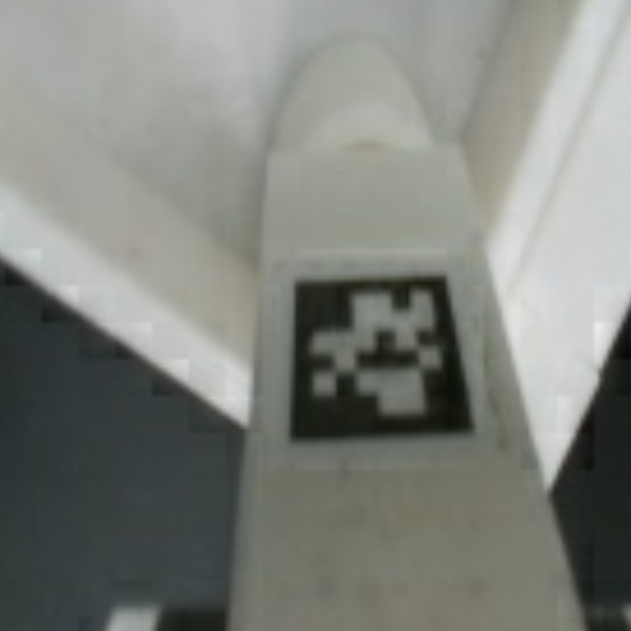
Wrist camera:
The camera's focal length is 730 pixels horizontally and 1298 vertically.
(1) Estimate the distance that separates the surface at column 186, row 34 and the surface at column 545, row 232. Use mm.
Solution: Estimated: 71 mm.
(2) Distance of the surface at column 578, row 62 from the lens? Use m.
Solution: I'd estimate 0.120 m.
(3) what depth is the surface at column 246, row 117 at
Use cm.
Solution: Approximately 14.6 cm.
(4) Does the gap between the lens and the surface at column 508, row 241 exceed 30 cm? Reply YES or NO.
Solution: NO
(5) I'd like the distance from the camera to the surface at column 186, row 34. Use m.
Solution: 0.141 m from the camera.
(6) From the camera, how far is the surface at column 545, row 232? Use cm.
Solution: The depth is 12.8 cm.
